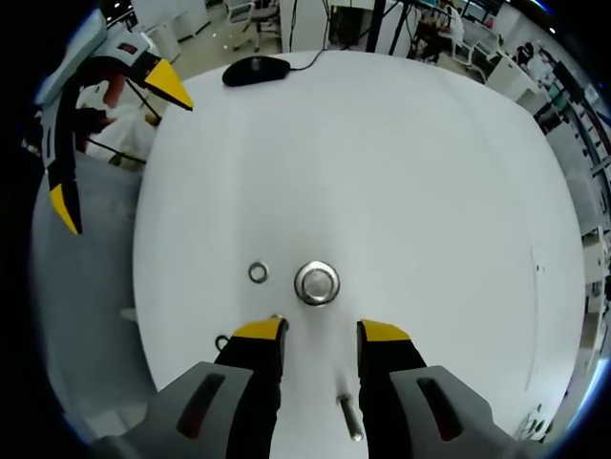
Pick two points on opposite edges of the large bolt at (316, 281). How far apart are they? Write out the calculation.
True size: about 3.7 cm
Opposite edges: (316, 261), (316, 305)
Size in the image = 305 - 261 = 44 px
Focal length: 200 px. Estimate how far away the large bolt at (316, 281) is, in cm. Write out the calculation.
Depth = focal length * true size / size in the image = 200 * 3.7 / 44 = 16.8 cm
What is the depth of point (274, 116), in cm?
22.4
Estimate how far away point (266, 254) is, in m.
0.180
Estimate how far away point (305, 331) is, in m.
0.163
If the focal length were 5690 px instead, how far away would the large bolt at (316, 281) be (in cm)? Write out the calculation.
Depth = focal length * true size / size in the image = 5690 * 3.7 / 44 = 478.5 cm
